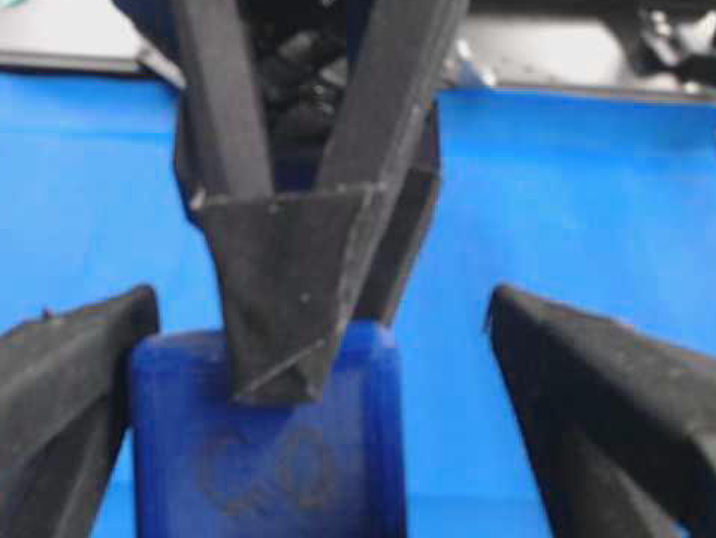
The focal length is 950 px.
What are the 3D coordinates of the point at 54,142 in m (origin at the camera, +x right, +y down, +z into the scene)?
(-0.197, -0.082, 0.608)

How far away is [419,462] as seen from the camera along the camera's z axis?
1.532 feet

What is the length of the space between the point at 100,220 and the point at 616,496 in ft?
1.554

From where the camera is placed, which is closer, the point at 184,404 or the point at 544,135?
the point at 184,404

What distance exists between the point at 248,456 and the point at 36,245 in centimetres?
44.1

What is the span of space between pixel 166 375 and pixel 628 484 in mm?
67

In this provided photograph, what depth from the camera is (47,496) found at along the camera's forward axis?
0.429 ft

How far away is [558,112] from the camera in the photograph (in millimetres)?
661

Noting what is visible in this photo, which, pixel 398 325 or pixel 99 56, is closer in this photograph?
pixel 398 325

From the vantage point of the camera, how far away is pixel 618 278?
0.575 m

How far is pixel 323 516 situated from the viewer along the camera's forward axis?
134 mm

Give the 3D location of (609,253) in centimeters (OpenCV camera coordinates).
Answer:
(15.3, -1.0, 59.0)

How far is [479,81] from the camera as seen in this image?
664 millimetres

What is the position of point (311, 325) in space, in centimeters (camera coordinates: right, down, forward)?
(-0.6, 0.7, 12.0)

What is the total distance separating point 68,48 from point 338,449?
2.047ft

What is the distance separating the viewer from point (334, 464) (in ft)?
0.443

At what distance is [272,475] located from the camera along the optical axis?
0.135 metres

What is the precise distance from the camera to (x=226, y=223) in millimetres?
124

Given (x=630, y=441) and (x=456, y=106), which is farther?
(x=456, y=106)

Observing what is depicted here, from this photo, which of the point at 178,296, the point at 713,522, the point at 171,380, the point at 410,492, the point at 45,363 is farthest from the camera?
the point at 178,296

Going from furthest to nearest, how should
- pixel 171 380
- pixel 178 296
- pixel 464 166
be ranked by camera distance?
pixel 464 166, pixel 178 296, pixel 171 380

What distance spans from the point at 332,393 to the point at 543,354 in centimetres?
3.0

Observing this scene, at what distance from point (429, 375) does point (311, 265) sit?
0.392m
